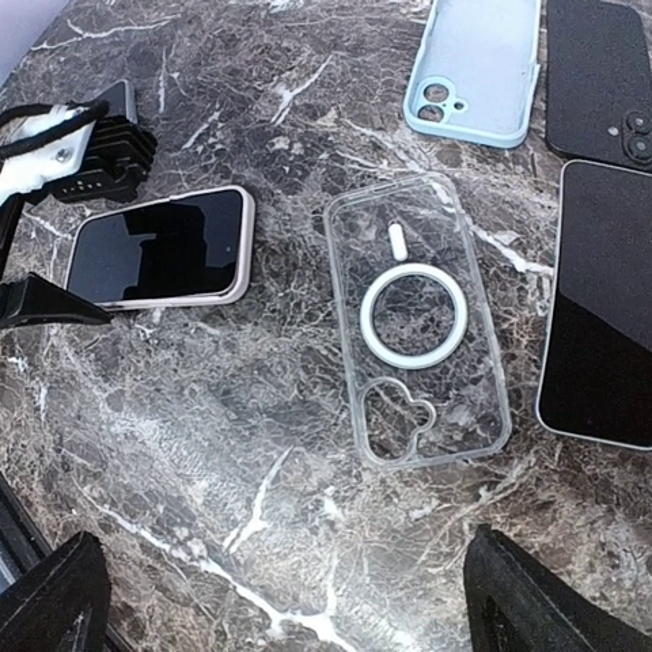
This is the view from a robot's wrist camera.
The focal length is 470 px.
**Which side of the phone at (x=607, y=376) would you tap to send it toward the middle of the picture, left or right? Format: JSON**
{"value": "right"}

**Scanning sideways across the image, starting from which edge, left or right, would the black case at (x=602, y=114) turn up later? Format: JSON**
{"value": "left"}

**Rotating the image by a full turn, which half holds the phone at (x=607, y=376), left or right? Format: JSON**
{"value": "right"}

